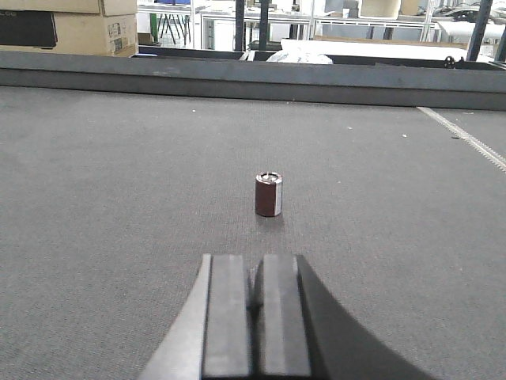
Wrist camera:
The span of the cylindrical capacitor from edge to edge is 2.9 cm.
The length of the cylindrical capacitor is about 4.9 cm.
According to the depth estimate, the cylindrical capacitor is 42.2 cm from the camera.
